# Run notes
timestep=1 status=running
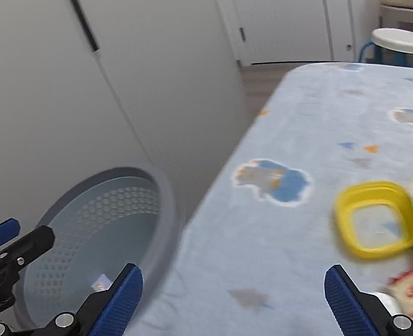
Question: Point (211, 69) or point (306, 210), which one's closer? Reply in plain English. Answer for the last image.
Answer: Going with point (306, 210).

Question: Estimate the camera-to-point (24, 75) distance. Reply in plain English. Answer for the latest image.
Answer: Approximately 36.6 cm.

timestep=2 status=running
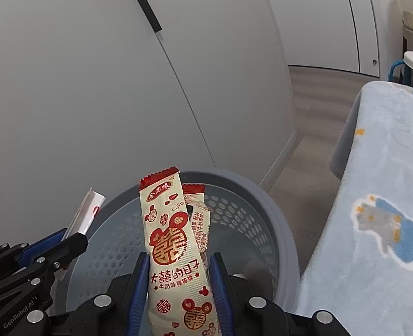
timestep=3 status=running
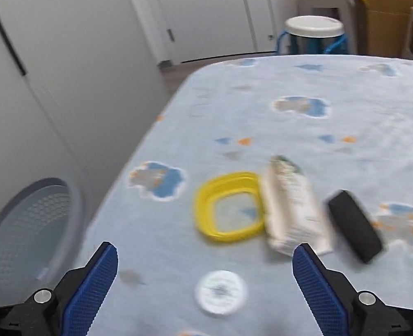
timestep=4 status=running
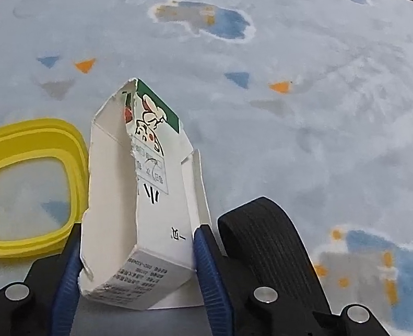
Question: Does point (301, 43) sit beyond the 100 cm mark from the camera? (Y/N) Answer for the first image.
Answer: Y

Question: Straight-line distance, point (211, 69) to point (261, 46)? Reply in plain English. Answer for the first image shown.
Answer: About 117.0 cm.

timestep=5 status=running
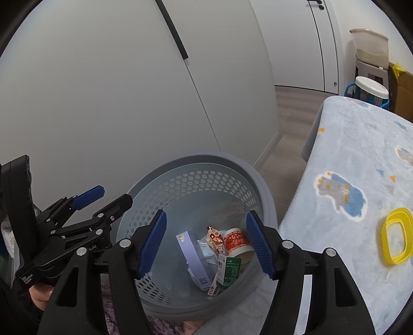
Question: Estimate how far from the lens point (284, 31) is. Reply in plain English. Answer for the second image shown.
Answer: I'd estimate 145.5 cm.

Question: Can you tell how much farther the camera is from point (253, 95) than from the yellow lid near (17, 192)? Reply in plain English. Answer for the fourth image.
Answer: 5.7 cm.

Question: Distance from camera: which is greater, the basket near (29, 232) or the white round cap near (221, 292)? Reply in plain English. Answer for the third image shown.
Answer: I think the basket.

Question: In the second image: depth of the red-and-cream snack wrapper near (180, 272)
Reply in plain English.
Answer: 10.0 cm.

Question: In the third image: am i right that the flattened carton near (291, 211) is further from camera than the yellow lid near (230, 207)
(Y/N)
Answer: N

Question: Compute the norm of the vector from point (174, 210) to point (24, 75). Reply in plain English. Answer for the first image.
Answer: 37.9 cm

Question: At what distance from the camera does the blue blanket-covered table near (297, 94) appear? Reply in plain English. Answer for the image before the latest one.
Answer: Around 20.4 cm.

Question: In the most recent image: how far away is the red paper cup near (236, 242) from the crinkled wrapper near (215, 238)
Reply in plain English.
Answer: About 7.2 cm, straight-line.

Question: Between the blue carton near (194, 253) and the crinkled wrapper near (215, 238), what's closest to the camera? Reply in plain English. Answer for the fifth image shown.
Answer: The closer one is the blue carton.

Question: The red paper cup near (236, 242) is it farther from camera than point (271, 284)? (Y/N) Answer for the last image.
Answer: Y

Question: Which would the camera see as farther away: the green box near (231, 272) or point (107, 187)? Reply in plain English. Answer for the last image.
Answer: It would be point (107, 187).

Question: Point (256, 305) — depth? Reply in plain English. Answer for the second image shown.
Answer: I'd estimate 6.9 cm.

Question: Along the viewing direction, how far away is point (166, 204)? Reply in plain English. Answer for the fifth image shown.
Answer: Somewhere near 33.7 cm.

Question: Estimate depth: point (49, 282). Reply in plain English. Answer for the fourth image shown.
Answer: About 7.9 cm.

